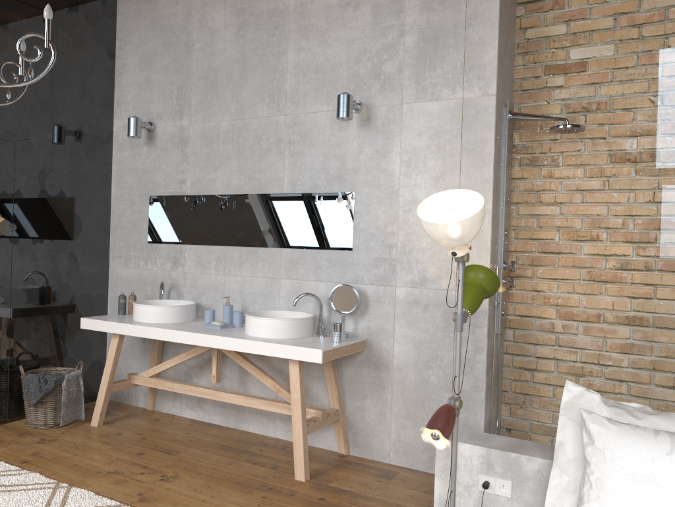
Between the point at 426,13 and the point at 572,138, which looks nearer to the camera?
the point at 572,138

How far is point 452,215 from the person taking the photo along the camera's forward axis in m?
2.40

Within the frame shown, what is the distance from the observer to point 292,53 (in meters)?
4.01

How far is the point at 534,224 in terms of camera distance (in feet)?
8.59

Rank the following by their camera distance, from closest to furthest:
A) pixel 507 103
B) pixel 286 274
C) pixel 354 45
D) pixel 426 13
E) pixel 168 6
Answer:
1. pixel 507 103
2. pixel 426 13
3. pixel 354 45
4. pixel 286 274
5. pixel 168 6

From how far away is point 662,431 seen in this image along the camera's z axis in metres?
1.97

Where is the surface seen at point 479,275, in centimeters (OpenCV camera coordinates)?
(61, 10, 252)

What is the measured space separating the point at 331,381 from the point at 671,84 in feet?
8.11

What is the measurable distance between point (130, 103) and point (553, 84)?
3472 millimetres

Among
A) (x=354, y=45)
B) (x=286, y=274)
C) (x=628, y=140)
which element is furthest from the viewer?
(x=286, y=274)

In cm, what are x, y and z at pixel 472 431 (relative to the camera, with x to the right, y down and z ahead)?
(63, 83, 273)

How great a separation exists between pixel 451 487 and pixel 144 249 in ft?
10.5

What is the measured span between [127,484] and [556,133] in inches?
112

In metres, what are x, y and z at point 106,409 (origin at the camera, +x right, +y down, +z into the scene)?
(-1.66, 1.12, 4.19)

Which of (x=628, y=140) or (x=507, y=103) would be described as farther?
(x=507, y=103)

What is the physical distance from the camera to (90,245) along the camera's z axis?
472 cm

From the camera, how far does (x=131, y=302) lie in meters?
4.44

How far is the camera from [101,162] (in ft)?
15.7

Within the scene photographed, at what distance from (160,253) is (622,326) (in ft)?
11.1

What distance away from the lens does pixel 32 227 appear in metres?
4.28

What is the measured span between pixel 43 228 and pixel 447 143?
301cm

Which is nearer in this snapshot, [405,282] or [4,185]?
[405,282]

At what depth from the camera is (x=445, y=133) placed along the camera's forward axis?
3.48 m
